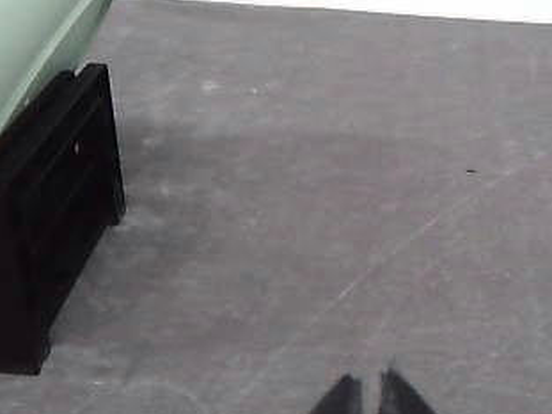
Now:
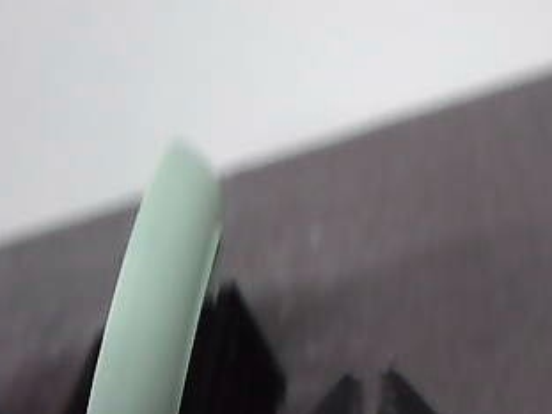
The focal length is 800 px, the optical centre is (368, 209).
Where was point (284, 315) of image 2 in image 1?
[149, 146]
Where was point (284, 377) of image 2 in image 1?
[125, 203]
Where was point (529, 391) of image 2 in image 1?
[396, 297]
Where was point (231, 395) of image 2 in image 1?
[59, 180]
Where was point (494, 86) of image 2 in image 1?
[443, 17]
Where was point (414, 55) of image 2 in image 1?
out of view
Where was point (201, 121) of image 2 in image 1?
out of view
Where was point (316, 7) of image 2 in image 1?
out of view
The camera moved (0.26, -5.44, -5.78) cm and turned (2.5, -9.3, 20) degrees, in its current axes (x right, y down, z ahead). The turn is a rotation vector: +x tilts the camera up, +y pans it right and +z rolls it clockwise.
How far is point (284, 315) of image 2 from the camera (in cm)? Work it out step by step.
Same point in image 1: (149, 146)
Lens distortion: small
With the camera's turn undone = (149, 146) rotated by (-2.5, 9.3, -20) degrees = (279, 236)
Shift in y = 236 - 315 = -79 px
Pixels from centre = 236 - 209 = 27 px
Depth = (focal length × move down - pixels from centre × move ahead) / shift = (800 × (-5.44) - 27 × (-5.78)) / (-79) = (-4352 - (-156.06)) / (-79) = -4195.94 / (-79) = 53.1 cm
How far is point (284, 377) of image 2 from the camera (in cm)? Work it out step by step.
Same point in image 1: (125, 203)
Lens distortion: small
With the camera's turn undone = (125, 203) rotated by (-2.5, 9.3, -20) degrees = (276, 296)
Shift in y = 296 - 377 = -81 px
Pixels from centre = 296 - 209 = 87 px
Depth = (focal length × move down - pixels from centre × move ahead) / shift = (800 × (-5.44) - 87 × (-5.78)) / (-81) = (-4352 - (-502.86)) / (-81) = -3849.14 / (-81) = 47.5 cm
